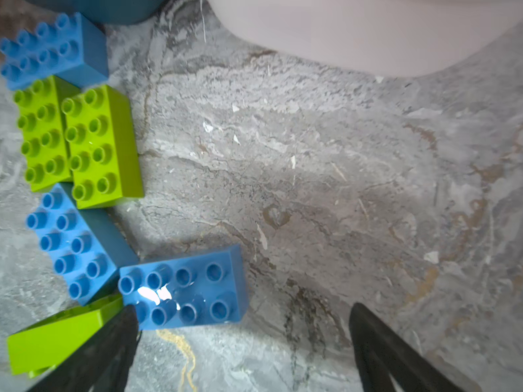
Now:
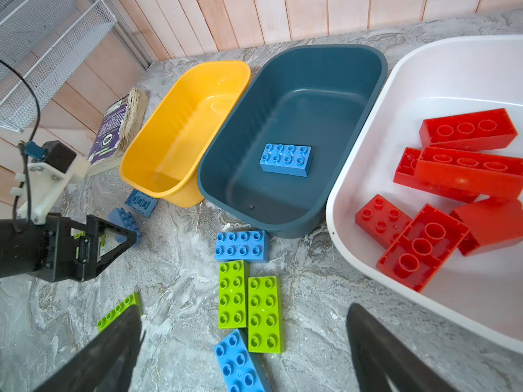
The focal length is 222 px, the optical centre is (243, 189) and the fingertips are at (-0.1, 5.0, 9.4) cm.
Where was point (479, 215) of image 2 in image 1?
out of view
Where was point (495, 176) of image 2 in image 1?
out of view
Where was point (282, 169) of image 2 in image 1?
out of view
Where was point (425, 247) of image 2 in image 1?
out of view
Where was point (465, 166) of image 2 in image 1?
out of view
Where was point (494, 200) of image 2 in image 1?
out of view
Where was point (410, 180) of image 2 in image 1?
out of view
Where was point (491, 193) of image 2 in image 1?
out of view
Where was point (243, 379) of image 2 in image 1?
[70, 247]
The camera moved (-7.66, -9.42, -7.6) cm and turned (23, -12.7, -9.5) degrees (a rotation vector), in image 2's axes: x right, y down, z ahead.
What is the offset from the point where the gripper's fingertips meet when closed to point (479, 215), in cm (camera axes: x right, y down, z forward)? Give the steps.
In image 1: out of view, so can't triangulate
Depth ~ 17.6 cm
Right of the camera ~ 18.8 cm
Down from the camera ~ 1.9 cm
Offset = (right, down, depth) - fingertips = (18.8, 1.9, 17.6) - (-0.1, 5.0, 9.4) = (18.9, -3.1, 8.2) cm
Between the fingers? no
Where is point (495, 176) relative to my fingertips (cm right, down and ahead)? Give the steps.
In image 1: out of view, so can't triangulate
Depth ~ 16.5 cm
Right of the camera = (x - centre x) * depth / focal length = (495 - 243) * 16.5 / 222 = 18.7 cm
Down from the camera = (y - centre y) * depth / focal length = (176 - 189) * 16.5 / 222 = -1.0 cm
Offset = (right, down, depth) - fingertips = (18.7, -1.0, 16.5) - (-0.1, 5.0, 9.4) = (18.8, -6.0, 7.1) cm
Between the fingers? no
